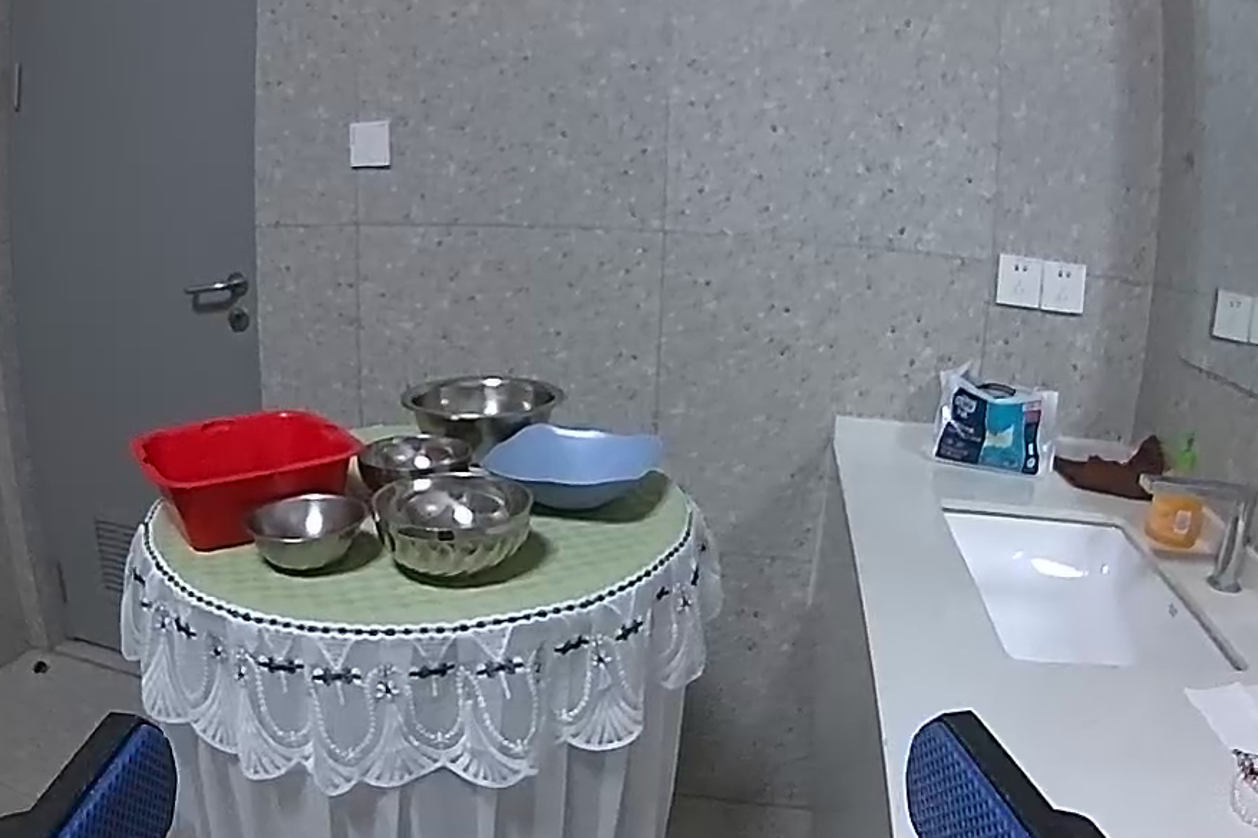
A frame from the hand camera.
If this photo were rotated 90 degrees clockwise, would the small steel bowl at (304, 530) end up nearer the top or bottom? top
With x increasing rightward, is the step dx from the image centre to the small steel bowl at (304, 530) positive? no
